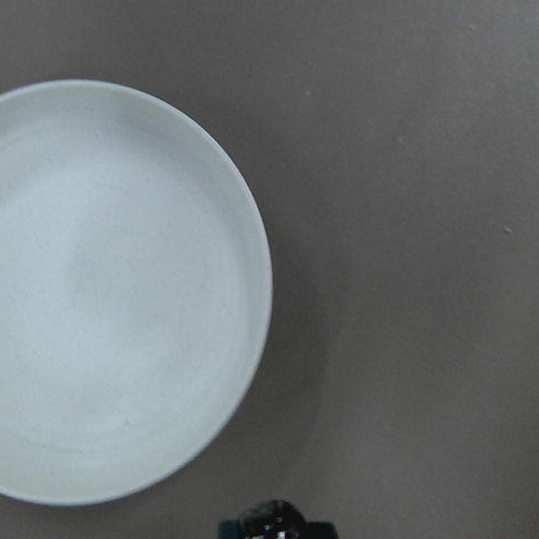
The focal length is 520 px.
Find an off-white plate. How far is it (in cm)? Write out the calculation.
Pixel: (73, 268)
Edge pixels: (71, 81), (71, 503)
Apparent size = 503 - 81 = 422 px
Real size: about 20.1 cm
Distance = focal length * real size / apparent size = 520 * 20.1 / 422 = 24.8 cm
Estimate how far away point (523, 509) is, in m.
0.242
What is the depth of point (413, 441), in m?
0.250
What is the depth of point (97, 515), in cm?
26.4
